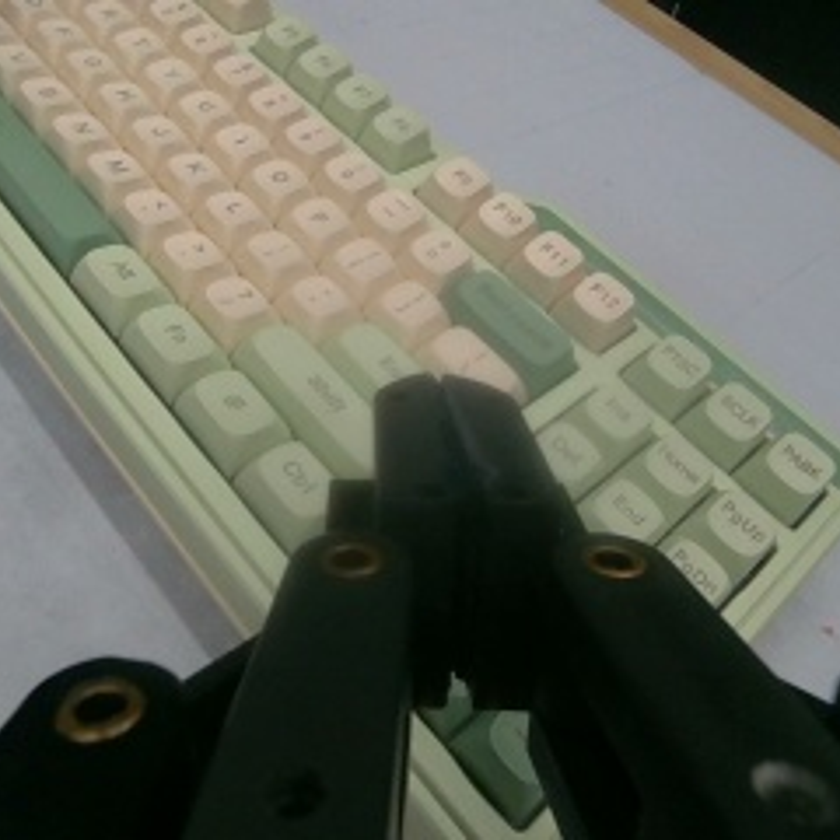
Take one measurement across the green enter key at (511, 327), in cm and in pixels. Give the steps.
Physical size ≈ 4.0 cm
Edge pixels: (459, 271), (561, 382)
Size in pixels = √((561 - 459)² + (382 - 271)²) = 151 px
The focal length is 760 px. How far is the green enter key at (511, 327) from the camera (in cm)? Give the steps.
Depth = focal length × physical size / size in pixels = 760 × 4.0 / 151 = 20.1 cm
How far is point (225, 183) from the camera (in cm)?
21.3
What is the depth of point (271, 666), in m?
0.060
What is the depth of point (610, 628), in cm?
6.5
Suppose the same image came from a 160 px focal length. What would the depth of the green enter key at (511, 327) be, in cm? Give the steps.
Depth = focal length × physical size / size in pixels = 160 × 4.0 / 151 = 4.2 cm
